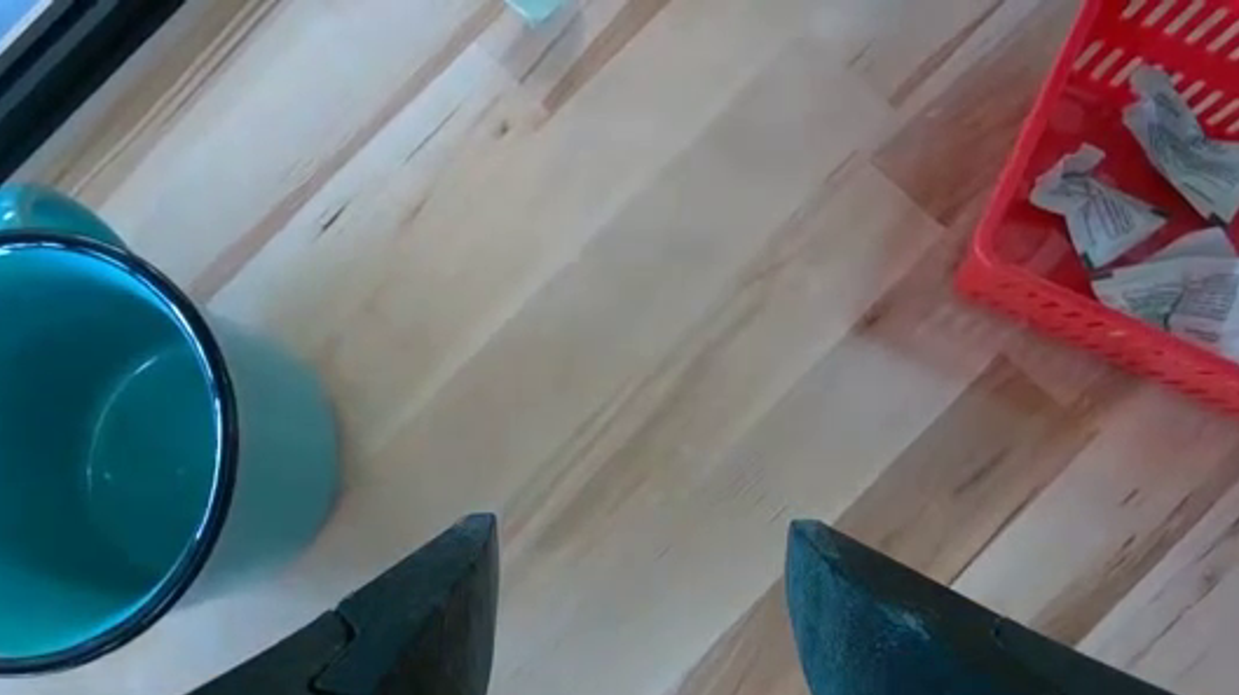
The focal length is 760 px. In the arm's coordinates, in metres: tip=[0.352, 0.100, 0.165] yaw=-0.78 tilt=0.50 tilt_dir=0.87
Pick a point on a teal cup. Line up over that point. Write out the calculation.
Teal cup: pixel (40, 490)
Spot straight below the gripper: (634, 552)
Offset right in the image ≈ -0.197 m
Offset up in the image ≈ 0.020 m
Image right, in the arm's axes = (cos(yaw), sin(yaw)) = (cos(-0.78), sin(-0.78)) = (0.711, -0.703)
Image up, in the arm's axes = (-sin(yaw), cos(yaw)) = (0.703, 0.711)
Move = offset right · image right + offset up · image up = -0.197 · (0.711, -0.703) + 0.020 · (0.703, 0.711) = (-0.126, 0.153) m
New position = tip + move = (0.352, 0.100) + (-0.126, 0.153) = (0.226, 0.253) m
Distance to move = √((-0.126)² + 0.153²) = 0.198 m
Lined up before moving (within 0.02 m)? 0.198 ≥ 0.02, so no
